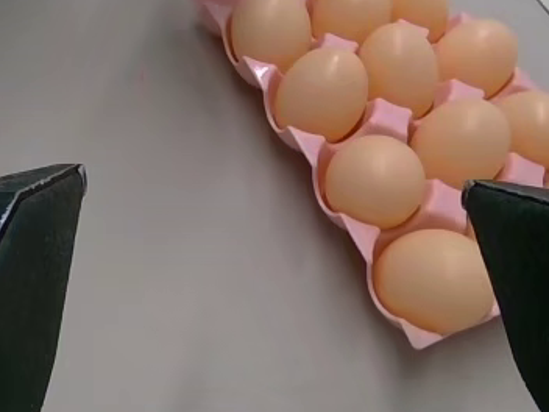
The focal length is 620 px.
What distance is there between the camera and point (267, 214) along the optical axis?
0.277 meters

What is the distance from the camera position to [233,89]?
1.042 feet

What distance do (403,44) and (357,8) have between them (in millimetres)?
34

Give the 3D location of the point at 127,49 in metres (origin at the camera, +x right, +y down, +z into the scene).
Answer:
(-0.078, -0.083, 0.317)

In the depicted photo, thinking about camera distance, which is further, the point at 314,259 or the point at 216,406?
the point at 314,259

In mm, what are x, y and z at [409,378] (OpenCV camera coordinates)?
(52, 66, 246)

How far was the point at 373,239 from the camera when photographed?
0.246 m

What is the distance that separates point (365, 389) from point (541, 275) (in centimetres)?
16.7

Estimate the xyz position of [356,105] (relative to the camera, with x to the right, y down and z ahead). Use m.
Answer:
(0.036, -0.045, 0.273)

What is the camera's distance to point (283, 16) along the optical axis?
289 millimetres

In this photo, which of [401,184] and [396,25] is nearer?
[401,184]

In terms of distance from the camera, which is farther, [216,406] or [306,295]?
[306,295]

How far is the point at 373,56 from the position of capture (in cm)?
28.7

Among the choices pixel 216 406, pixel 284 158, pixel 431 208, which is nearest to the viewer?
pixel 216 406

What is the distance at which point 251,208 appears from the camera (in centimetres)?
27.8

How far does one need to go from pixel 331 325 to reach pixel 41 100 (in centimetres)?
17.0

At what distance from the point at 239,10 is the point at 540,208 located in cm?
23.8

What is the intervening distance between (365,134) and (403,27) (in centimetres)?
6.0

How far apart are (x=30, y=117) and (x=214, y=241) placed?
10.6 centimetres

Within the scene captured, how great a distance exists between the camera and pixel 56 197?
0.287ft

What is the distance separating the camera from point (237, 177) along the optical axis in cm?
28.6

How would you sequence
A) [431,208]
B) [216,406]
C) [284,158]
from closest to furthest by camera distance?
[216,406] → [431,208] → [284,158]

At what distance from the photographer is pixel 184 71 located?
1.040 ft
